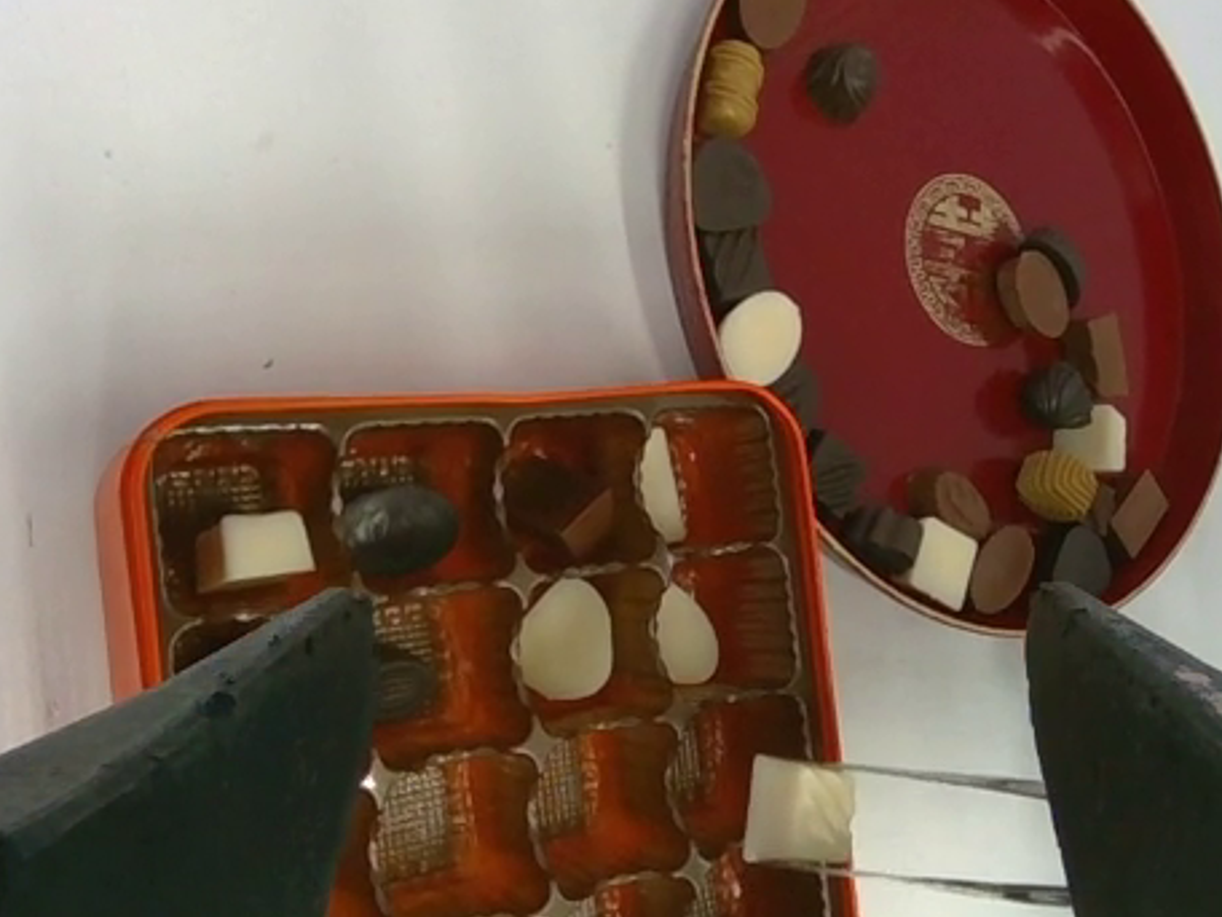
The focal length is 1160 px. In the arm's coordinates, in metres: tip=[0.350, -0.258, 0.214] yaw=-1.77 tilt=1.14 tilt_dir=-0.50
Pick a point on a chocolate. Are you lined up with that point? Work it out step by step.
Chocolate: pixel (730, 186)
Going straight down, the gripper lands at: (304, 639)
Gap right in the picture: about 0.124 m
Gap up in the picture: about 0.148 m
Picture right, in the arm's axes = (cos(yaw), sin(yaw)) = (cos(-1.77), sin(-1.77)) = (-0.198, -0.980)
Picture up, in the arm's axes = (-sin(yaw), cos(yaw)) = (0.980, -0.198)
Move = gap right * picture right + gap up * picture up = 0.124 * (-0.198, -0.980) + 0.148 * (0.980, -0.198) = (0.120, -0.151) m
Target = tip + move = (0.350, -0.258) + (0.120, -0.151) = (0.470, -0.409) m
Length of the move = sqrt(0.120^2 + (-0.151)^2) = 0.193 m
Lined up (within 0.02 m)? 0.193 >= 0.02, so no
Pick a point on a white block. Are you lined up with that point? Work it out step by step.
White block: pixel (799, 795)
Going straight down, the gripper lands at: (304, 639)
Gap right in the picture: about 0.104 m
Gap up in the picture: about -0.041 m
Picture right, in the arm's axes = (cos(yaw), sin(yaw)) = (cos(-1.77), sin(-1.77)) = (-0.198, -0.980)
Picture up, in the arm's axes = (-sin(yaw), cos(yaw)) = (0.980, -0.198)
Move = gap right * picture right + gap up * picture up = 0.104 * (-0.198, -0.980) + (-0.041) * (0.980, -0.198) = (-0.061, -0.094) m
Target = tip + move = (0.350, -0.258) + (-0.061, -0.094) = (0.289, -0.352) m
Length of the move = sqrt((-0.061)^2 + (-0.094)^2) = 0.112 m
Lined up (within 0.02 m)? 0.112 >= 0.02, so no
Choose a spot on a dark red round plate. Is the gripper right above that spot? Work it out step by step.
Dark red round plate: pixel (1022, 132)
Going straight down, the gripper lands at: (304, 639)
Gap right in the picture: about 0.287 m
Gap up in the picture: about 0.215 m
Picture right, in the arm's axes = (cos(yaw), sin(yaw)) = (cos(-1.77), sin(-1.77)) = (-0.198, -0.980)
Picture up, in the arm's axes = (-sin(yaw), cos(yaw)) = (0.980, -0.198)
Move = gap right * picture right + gap up * picture up = 0.287 * (-0.198, -0.980) + 0.215 * (0.980, -0.198) = (0.154, -0.324) m
Target = tip + move = (0.350, -0.258) + (0.154, -0.324) = (0.504, -0.582) m
Length of the move = sqrt(0.154^2 + (-0.324)^2) = 0.359 m
Lined up (within 0.02 m)? 0.359 >= 0.02, so no
